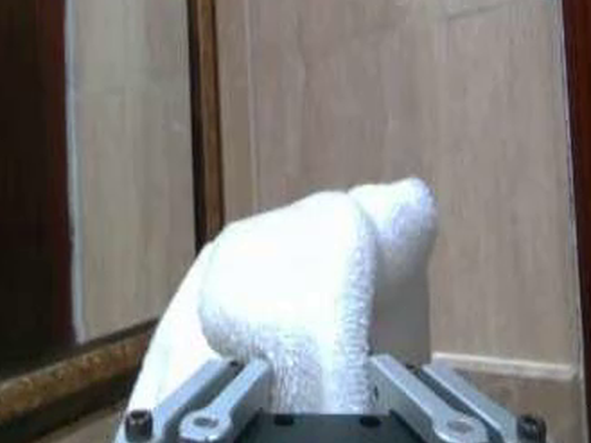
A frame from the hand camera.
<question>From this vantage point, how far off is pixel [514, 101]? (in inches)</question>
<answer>~23.7 in.</answer>
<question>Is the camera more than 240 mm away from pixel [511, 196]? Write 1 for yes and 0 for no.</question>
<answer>1</answer>
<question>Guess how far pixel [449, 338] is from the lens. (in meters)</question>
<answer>~0.644 m.</answer>
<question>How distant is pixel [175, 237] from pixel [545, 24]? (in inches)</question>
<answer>~19.6 in.</answer>
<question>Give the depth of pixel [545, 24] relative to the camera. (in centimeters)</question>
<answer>~58.5 cm.</answer>
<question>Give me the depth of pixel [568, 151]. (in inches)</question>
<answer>~22.6 in.</answer>
